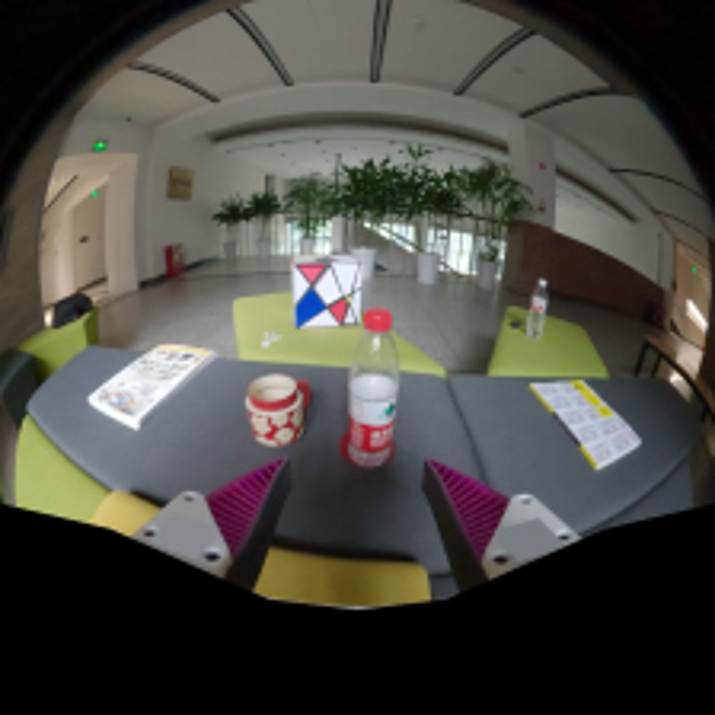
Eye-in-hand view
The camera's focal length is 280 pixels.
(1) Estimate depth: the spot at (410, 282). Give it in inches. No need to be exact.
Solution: 147 in
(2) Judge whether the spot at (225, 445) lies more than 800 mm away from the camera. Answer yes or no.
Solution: no
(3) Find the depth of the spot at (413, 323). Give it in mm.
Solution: 2197 mm
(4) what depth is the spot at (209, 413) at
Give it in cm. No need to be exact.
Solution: 48 cm
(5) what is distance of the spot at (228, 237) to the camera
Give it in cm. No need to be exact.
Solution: 570 cm
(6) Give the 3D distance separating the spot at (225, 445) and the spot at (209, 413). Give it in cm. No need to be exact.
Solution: 10 cm
